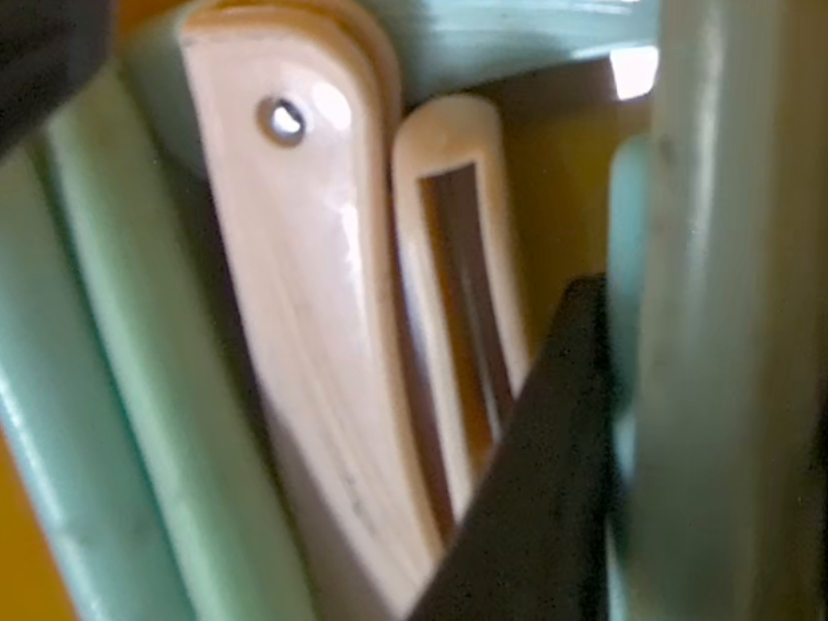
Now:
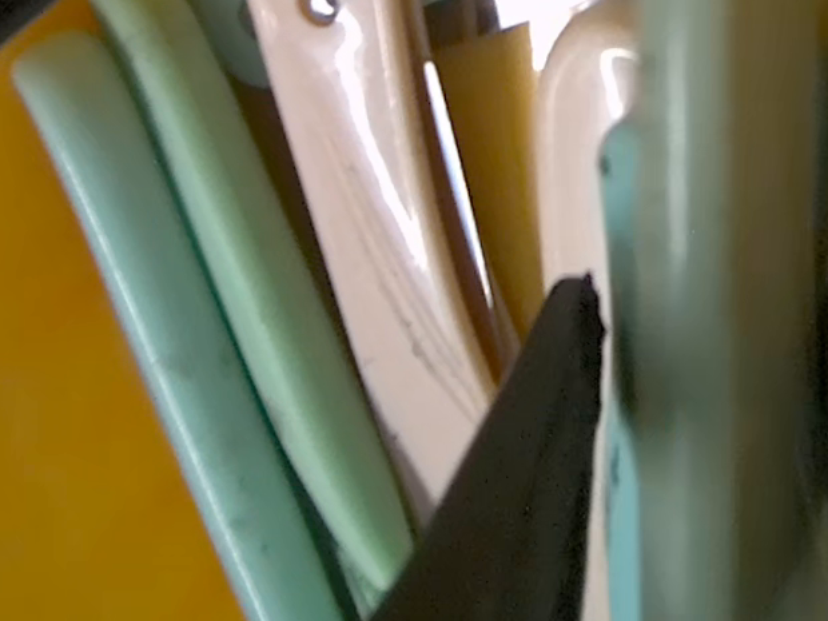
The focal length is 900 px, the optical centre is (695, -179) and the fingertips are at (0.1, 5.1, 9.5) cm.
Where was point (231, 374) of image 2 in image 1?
[150, 543]
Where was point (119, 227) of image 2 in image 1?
[40, 362]
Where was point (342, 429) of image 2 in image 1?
[272, 608]
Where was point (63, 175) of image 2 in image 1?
out of view
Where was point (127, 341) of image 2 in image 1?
[30, 503]
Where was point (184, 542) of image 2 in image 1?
out of view
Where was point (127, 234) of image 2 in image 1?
[50, 369]
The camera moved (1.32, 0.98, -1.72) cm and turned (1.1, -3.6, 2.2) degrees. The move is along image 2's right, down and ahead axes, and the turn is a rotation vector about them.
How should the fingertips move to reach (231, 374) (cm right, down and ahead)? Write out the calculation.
Same point in image 1: (150, 543)
Lens distortion: small
Corrected for the turn = (150, 543) rotated by (-1.1, 3.6, -2.2) degrees = (244, 565)
Shift in y = 565 − 374 = 191 px
Pixels from centre = 565 − (-179) = 744 px
Depth = (focal length × move down − pixels from centre × move ahead) / shift = (900 × 0.98 − 744 × (-1.72)) / 191 = (882 − (-1279.68)) / 191 = 2161.68 / 191 = 11.3 cm
Right of the camera ≈ -5.8 cm
Down from the camera ≈ 6.5 cm
Offset = (right, down, depth) − fingertips = (-5.8, 6.5, 11.3) − (0.1, 5.1, 9.5) = (-5.9, 1.4, 1.8) cm
Would closing now pinch that exact spot? no
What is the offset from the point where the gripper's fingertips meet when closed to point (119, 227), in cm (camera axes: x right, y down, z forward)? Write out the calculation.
Same point in image 1: (40, 362)
Lens distortion: small
Corrected for the turn = (40, 362) rotated by (-1.1, 3.6, -2.2) degrees = (136, 386)
Shift in y = 386 − 227 = 159 px
Pixels from centre = 386 − (-179) = 565 px
Depth = (focal length × move down − pixels from centre × move ahead) / shift = (900 × 0.98 − 565 × (-1.72)) / 159 = (882 − (-971.8)) / 159 = 1853.8 / 159 = 11.7 cm
Right of the camera ≈ -7.6 cm
Down from the camera ≈ 4.9 cm
Offset = (right, down, depth) − fingertips = (-7.6, 4.9, 11.7) − (0.1, 5.1, 9.5) = (-7.7, -0.2, 2.2) cm
Would closing now pinch that exact spot? no
